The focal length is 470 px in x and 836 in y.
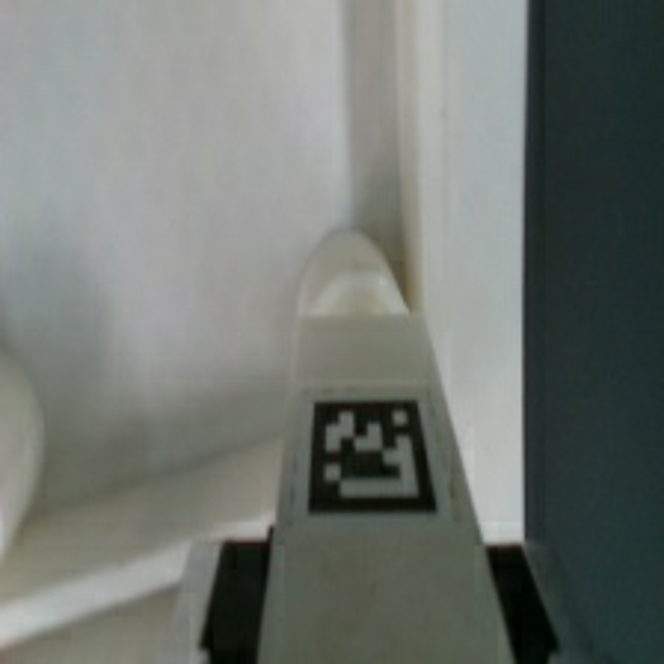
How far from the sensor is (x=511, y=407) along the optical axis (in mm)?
135

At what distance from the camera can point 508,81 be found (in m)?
0.117

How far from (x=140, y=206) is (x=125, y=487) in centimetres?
5.5

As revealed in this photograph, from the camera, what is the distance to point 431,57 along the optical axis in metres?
0.115

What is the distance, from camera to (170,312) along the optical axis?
5.90 inches

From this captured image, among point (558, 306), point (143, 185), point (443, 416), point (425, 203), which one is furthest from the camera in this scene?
point (558, 306)

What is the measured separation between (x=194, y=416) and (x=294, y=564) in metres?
0.101

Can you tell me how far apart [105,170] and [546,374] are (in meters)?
0.150

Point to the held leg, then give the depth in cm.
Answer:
[369, 416], 8.4 cm

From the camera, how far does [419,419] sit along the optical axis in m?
0.084

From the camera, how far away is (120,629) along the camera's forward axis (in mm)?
156

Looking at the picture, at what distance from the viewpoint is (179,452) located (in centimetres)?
15.9

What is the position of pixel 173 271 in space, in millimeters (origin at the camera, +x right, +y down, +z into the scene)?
(-51, -10, 147)

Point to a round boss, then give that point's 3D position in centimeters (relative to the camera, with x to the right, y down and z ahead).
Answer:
[16,446], at (-9.7, 2.0, 14.2)

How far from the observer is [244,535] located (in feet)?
0.460

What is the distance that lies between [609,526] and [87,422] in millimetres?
190

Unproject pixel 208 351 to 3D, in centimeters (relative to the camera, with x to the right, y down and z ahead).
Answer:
(-4.2, 0.4, 15.3)

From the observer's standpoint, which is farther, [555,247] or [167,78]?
[555,247]

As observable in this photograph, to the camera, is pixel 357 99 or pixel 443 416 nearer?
pixel 443 416
